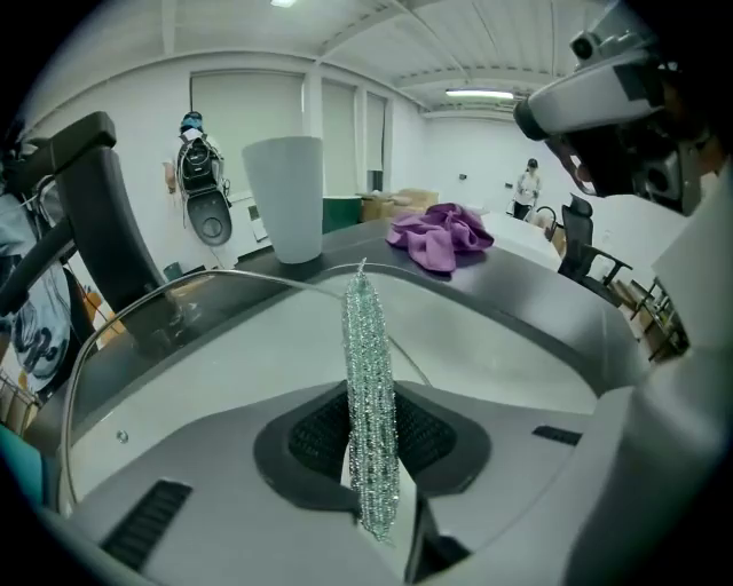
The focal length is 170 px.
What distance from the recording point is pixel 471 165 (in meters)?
3.178

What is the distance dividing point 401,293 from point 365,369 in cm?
10.4

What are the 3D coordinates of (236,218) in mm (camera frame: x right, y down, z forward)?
(-1427, -852, 1536)

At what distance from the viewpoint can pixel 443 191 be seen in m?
3.962

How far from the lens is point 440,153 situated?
3.512m

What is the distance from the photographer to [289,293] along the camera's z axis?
0.500ft

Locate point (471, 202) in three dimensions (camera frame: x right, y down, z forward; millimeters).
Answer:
(2619, -2339, 3607)

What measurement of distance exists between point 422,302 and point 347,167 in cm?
362.0

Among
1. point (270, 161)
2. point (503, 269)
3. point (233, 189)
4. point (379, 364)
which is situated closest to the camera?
point (379, 364)

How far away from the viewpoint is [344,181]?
9.514 feet

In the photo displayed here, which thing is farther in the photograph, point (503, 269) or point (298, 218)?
point (503, 269)

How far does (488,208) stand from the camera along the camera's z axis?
3.377m

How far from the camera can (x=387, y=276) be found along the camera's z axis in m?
0.184

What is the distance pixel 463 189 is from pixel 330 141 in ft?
10.856

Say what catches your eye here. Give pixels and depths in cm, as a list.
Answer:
- white cup [286,197]: 13.5 cm
- scrubber [370,389]: 7.5 cm

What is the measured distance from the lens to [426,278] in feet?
0.544

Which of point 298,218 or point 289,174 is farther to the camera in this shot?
point 298,218

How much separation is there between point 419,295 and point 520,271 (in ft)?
0.507
